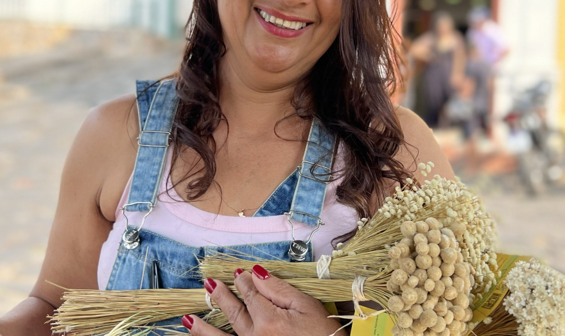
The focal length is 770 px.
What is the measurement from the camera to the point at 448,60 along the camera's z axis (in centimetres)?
992

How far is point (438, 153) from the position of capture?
1.68m

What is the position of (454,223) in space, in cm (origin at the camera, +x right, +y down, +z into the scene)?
(26, 8, 118)

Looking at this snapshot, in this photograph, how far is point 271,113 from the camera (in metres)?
1.71

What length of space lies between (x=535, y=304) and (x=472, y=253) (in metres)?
0.11

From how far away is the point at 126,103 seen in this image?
1.74 m

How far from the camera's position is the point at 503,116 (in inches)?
355

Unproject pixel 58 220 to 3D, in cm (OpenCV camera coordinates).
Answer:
(-51, 12, 172)

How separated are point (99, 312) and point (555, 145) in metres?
8.72

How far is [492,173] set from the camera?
9.89m

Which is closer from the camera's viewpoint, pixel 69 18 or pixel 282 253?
pixel 282 253

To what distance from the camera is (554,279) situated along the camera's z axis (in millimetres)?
1175

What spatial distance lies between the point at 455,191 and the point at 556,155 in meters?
8.47

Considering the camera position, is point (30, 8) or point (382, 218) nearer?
point (382, 218)

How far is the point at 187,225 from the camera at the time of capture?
156 cm

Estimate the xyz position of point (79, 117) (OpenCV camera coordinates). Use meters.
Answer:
(-3.33, -0.82, 12.51)

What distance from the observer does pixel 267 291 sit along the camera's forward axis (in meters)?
1.32

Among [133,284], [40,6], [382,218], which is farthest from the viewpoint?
[40,6]

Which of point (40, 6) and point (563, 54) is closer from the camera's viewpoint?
point (563, 54)

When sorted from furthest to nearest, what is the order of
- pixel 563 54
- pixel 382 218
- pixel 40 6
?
pixel 40 6, pixel 563 54, pixel 382 218

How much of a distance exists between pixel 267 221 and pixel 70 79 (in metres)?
15.3

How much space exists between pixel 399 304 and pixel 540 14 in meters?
12.3

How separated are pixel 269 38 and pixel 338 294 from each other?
549 millimetres
